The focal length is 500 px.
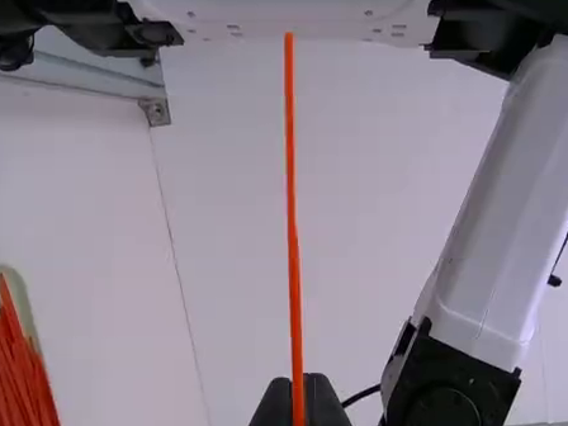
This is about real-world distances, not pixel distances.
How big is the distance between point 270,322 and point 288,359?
7.5cm

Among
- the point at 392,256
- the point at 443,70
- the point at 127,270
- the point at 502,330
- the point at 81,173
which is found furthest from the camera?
the point at 392,256

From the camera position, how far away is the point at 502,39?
0.984ft

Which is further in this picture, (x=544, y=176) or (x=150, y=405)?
(x=150, y=405)

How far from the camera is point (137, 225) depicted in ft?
2.37

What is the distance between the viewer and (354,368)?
34.20 inches

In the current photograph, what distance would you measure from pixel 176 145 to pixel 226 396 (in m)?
0.45

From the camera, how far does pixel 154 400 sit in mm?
693

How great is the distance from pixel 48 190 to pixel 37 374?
0.18 meters

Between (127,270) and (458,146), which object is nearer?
(127,270)

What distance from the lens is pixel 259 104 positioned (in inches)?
31.67

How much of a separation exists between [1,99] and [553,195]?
0.46 m

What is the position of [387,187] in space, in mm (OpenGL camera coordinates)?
(169, 42, -811)

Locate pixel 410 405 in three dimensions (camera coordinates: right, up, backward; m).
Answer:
(0.065, -0.099, -0.253)

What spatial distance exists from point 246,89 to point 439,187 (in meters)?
0.35

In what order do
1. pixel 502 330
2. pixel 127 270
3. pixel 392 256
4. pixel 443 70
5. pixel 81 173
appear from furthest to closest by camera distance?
1. pixel 392 256
2. pixel 443 70
3. pixel 127 270
4. pixel 81 173
5. pixel 502 330

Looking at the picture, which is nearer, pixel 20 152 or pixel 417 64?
pixel 20 152

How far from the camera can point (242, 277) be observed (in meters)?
0.85

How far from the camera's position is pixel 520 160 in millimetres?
261

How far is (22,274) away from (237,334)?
468 millimetres

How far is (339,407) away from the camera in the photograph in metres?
0.08

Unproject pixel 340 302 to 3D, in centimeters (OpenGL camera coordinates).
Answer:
(9.7, -15.3, -84.9)

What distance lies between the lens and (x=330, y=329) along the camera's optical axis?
85.9 centimetres
